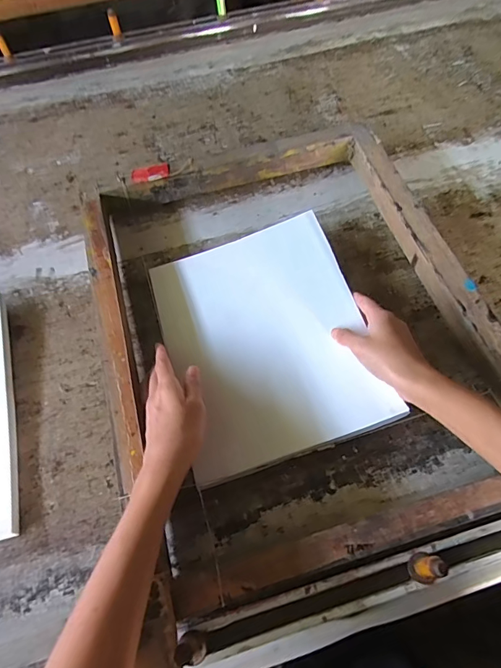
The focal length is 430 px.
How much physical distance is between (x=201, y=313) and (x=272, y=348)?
0.10 m

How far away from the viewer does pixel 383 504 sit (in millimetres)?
406

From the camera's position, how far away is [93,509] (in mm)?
410

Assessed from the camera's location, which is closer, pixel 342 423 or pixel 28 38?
pixel 342 423

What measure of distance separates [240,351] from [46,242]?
318 mm

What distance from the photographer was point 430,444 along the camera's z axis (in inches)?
16.92

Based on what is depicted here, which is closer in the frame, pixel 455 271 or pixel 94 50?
pixel 455 271

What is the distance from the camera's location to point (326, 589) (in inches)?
13.56

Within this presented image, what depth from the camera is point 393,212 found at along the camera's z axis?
53.1 cm

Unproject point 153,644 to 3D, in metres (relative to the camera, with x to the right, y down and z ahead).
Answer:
(-0.069, 0.220, 0.303)

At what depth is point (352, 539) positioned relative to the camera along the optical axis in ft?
1.14

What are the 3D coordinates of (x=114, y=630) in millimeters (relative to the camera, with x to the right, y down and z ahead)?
(-85, 186, 268)

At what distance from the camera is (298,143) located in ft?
1.90

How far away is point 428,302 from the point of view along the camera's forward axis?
1.652 feet

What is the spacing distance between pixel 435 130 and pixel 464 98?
94 millimetres

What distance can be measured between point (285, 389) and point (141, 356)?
0.17 metres

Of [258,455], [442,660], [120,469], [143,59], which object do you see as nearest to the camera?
[120,469]

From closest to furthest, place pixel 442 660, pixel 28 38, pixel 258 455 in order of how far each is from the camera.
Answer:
pixel 258 455 < pixel 442 660 < pixel 28 38

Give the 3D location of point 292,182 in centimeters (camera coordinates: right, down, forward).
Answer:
(6.1, -21.9, 61.6)

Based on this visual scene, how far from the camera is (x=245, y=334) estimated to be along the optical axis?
478mm

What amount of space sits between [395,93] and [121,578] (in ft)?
2.51

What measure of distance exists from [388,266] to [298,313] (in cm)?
14.9

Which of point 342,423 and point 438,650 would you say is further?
point 438,650
